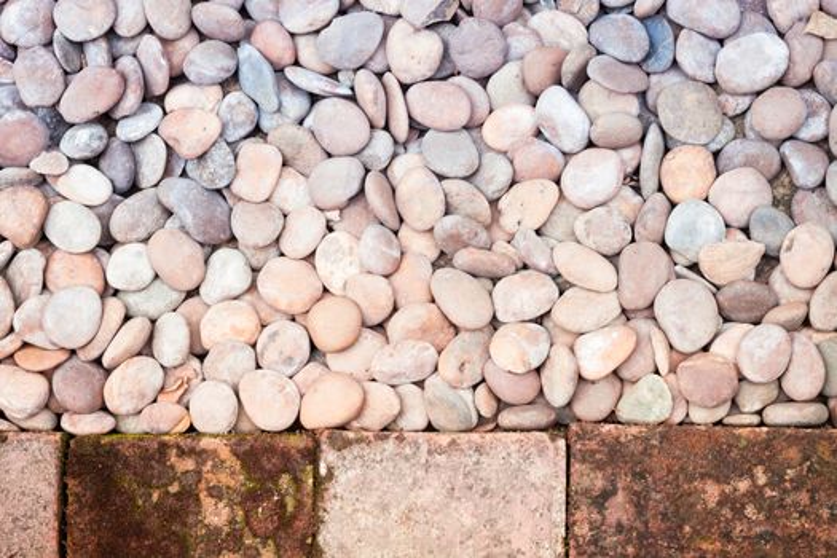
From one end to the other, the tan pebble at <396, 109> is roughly 3.0 cm.
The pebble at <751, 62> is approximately 2.4 cm in width.
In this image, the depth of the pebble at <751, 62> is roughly 66.3 cm.
